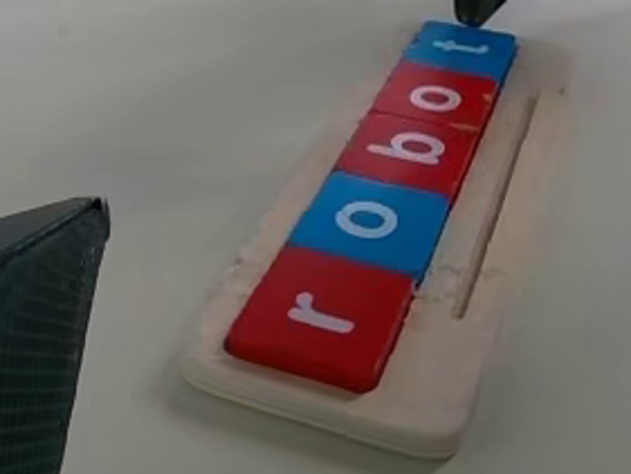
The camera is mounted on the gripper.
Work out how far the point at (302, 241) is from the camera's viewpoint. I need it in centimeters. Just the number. 22.2
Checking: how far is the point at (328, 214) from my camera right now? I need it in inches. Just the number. 9.1
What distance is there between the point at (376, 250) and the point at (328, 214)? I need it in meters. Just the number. 0.018
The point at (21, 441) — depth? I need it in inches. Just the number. 3.1
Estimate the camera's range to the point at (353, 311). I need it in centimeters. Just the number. 20.4
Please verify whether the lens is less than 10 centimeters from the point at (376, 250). Nope.
